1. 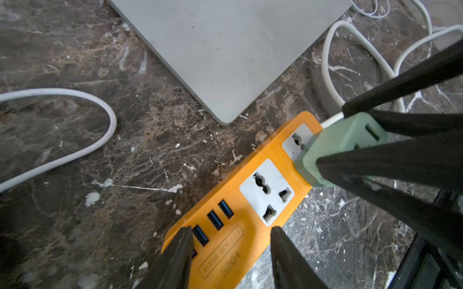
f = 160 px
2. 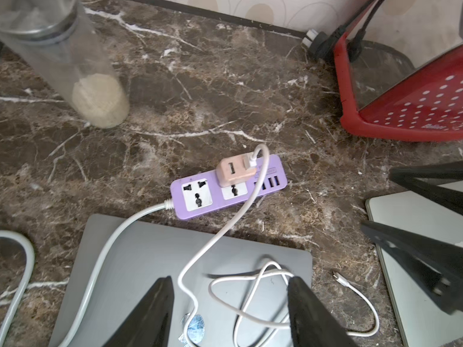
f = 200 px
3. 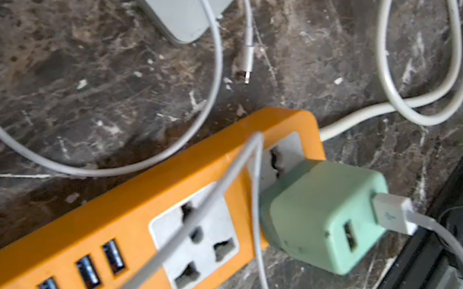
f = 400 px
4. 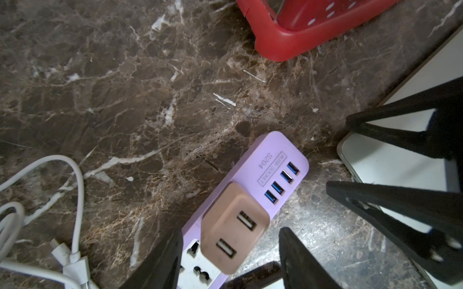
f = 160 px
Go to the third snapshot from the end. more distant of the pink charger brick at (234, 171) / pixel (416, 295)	pixel (416, 295)
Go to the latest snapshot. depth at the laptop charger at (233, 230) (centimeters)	9.0
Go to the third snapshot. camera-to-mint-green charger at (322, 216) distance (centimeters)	15.1
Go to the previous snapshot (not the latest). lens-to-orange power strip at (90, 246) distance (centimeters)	14.5
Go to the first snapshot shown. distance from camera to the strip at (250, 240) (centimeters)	10.8
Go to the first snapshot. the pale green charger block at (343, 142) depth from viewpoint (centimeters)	9.4
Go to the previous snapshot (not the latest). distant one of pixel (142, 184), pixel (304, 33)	pixel (304, 33)
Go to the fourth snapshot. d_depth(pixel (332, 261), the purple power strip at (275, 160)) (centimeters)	3.2
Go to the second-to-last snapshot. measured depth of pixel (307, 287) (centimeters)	25.2
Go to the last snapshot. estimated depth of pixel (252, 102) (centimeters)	17.6
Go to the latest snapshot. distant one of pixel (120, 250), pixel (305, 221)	pixel (305, 221)
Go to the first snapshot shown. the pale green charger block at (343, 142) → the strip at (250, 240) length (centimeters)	8.1
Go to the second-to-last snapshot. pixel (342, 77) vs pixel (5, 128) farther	pixel (342, 77)
